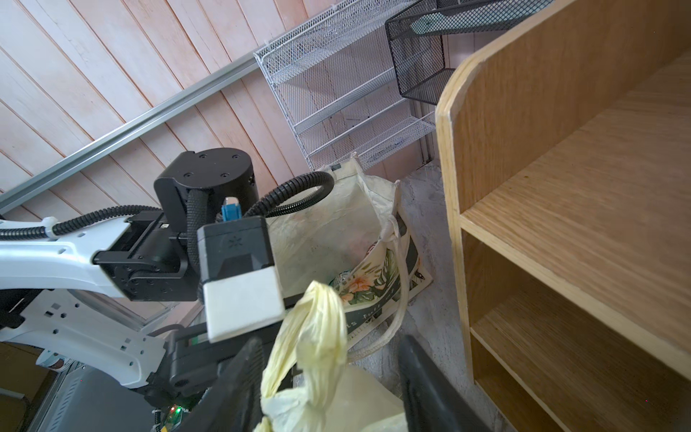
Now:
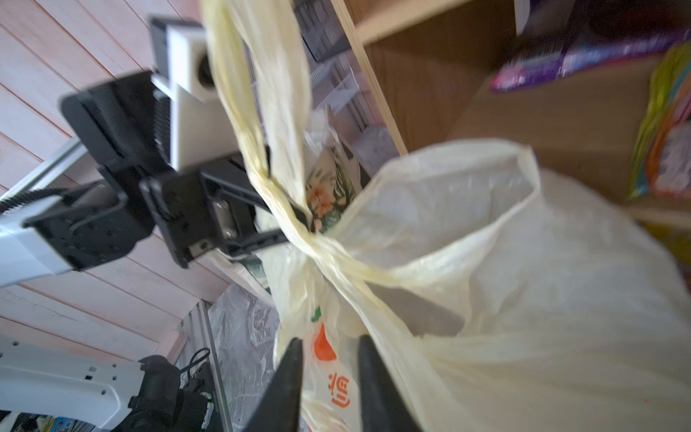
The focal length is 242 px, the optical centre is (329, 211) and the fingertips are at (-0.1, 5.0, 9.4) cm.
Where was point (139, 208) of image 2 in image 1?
[193, 280]
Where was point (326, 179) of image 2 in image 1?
[372, 271]
